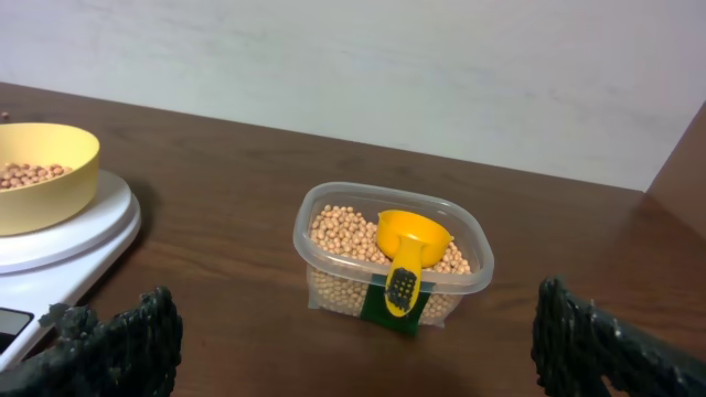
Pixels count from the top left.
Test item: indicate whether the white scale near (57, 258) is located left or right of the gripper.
left

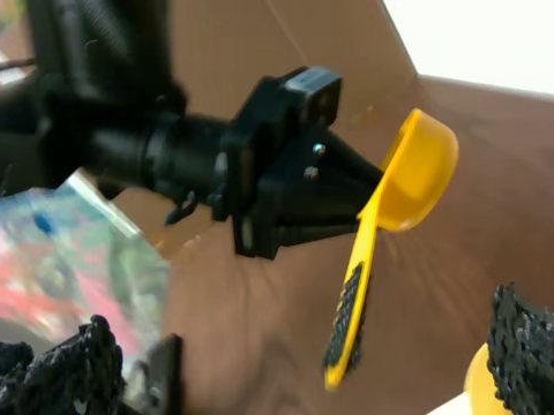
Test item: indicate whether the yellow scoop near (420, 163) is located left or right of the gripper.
right

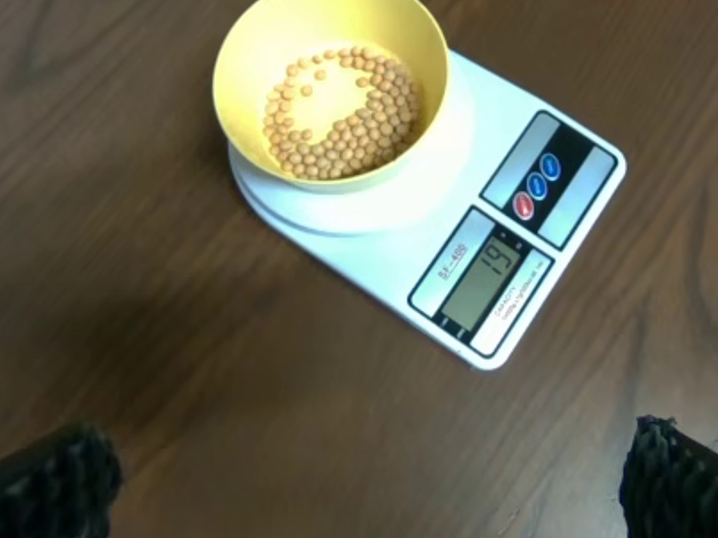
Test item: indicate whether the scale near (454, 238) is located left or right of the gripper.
right

